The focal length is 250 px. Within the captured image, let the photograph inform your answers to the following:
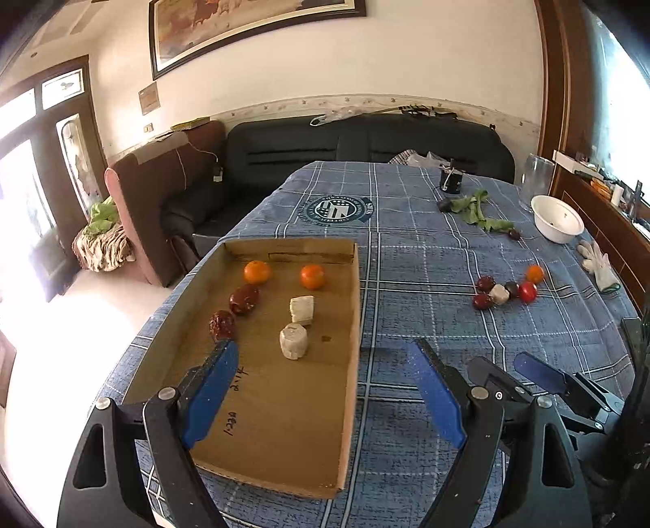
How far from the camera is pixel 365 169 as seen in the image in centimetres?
68.4

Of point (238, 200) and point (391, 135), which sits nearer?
point (391, 135)

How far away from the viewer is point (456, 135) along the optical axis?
1.104 meters

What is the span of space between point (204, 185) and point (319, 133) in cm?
78.8

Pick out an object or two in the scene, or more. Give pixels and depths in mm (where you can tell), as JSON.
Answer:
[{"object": "shallow cardboard tray", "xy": [352, 325]}, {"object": "black sofa", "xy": [366, 142], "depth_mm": 1259}, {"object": "glass jar", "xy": [536, 179]}]

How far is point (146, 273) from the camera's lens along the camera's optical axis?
140.7cm

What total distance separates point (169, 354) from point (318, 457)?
0.192 meters

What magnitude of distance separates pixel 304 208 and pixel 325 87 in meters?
1.345

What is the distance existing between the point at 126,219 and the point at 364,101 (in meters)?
1.621

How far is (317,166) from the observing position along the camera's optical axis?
0.700m

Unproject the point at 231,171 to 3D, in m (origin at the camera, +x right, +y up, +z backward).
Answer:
(-0.629, 0.695, -1.535)

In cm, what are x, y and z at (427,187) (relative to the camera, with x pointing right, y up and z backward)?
(26.5, 21.6, -57.1)

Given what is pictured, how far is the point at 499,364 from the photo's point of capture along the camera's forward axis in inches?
8.41

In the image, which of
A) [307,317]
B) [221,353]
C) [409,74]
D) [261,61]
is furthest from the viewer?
[261,61]

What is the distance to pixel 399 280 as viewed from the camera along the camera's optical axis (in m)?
0.332

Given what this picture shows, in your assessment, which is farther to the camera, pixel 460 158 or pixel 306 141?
pixel 306 141

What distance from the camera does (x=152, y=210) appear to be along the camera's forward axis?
1.203 m

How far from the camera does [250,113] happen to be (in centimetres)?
152.2
